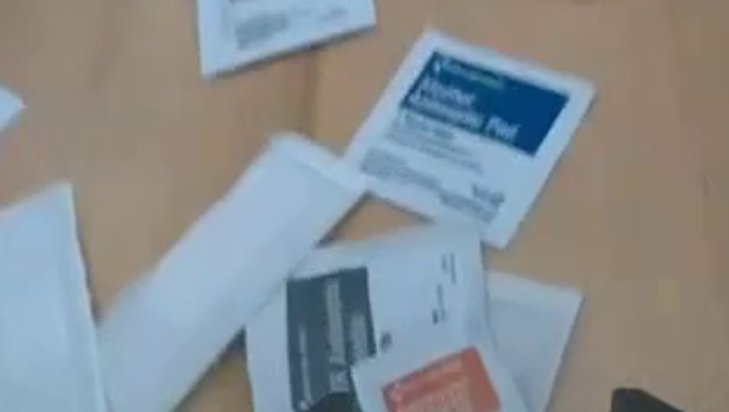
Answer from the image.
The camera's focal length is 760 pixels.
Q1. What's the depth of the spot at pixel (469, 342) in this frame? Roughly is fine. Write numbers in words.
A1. six inches

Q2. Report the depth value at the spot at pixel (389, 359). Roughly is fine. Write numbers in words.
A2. six inches

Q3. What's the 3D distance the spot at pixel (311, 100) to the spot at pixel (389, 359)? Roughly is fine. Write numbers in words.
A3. three inches

